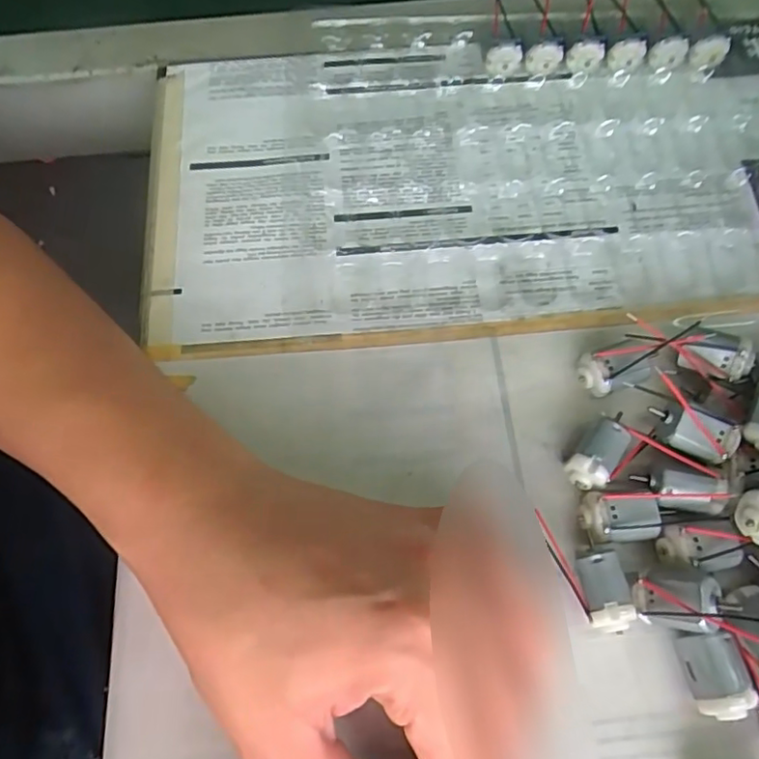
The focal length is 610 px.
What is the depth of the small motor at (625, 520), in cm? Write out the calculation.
Edges: (578, 518), (661, 518)
Actual size ≈ 3.2 cm
Size in the image = 661 - 578 = 83 px
Distance = focal length · actual size / size in the image = 610 · 3.2 / 83 = 23.5 cm
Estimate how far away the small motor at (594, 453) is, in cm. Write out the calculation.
Edges: (620, 423), (576, 487)
Actual size ≈ 3.1 cm
Size in the image = √((620 - 576)² + (487 - 423)²) = 78 px
Distance = focal length · actual size / size in the image = 610 · 3.1 / 78 = 24.2 cm
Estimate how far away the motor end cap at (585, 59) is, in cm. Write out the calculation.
Edges: (565, 55), (605, 55)
Actual size ≈ 2.1 cm
Size in the image = 605 - 565 = 40 px
Distance = focal length · actual size / size in the image = 610 · 2.1 / 40 = 32.0 cm
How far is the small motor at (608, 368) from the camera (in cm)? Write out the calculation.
Edges: (576, 373), (651, 348)
Actual size ≈ 3.4 cm
Size in the image = √((651 - 576)² + (373 - 348)²) = 79 px
Distance = focal length · actual size / size in the image = 610 · 3.4 / 79 = 26.3 cm
